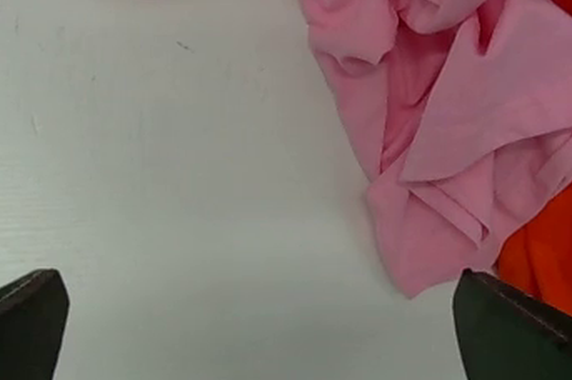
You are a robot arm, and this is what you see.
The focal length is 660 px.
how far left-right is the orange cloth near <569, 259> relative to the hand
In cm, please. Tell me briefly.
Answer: Approximately 18.7cm right.
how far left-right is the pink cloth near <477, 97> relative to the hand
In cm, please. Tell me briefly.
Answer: Approximately 10.5cm right.
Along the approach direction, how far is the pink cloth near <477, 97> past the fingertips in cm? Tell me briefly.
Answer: The pink cloth near <477, 97>: 15.8cm.
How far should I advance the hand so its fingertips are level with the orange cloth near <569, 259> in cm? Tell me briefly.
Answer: Roughly 14.7cm.
